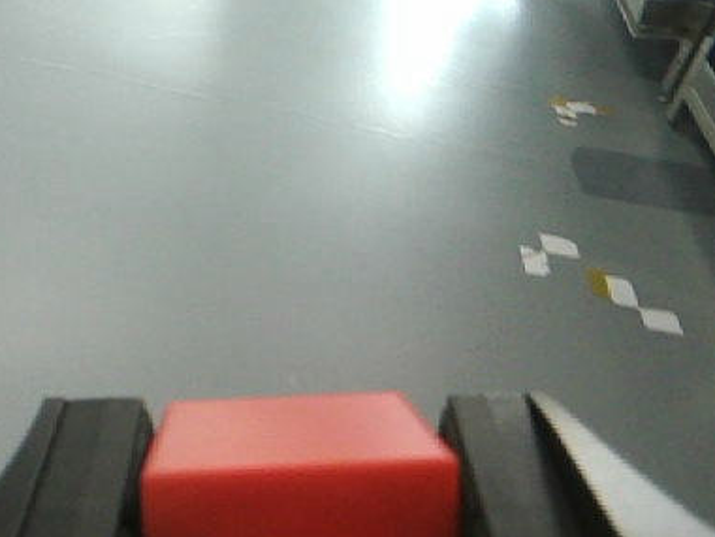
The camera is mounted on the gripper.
Query: Please determine whether the spot at (x=546, y=343) is closer to the camera than the spot at (x=672, y=162). Write 1 for yes and 0 for no.
Result: 1
Query: Give the 3D distance separating the spot at (x=140, y=185) and the spot at (x=469, y=100).
Result: approx. 82 cm
Query: Going by depth from the camera, is the spot at (x=469, y=100) the nearer one relative to the spot at (x=95, y=413)? Write 1 for yes and 0 for no.
Result: 0
Query: Estimate how far from the lens the spot at (x=140, y=185) is.
Result: approx. 164 cm
Query: Which is nearer to us in this shot, the spot at (x=561, y=392) or the spot at (x=548, y=146)?
Result: the spot at (x=561, y=392)
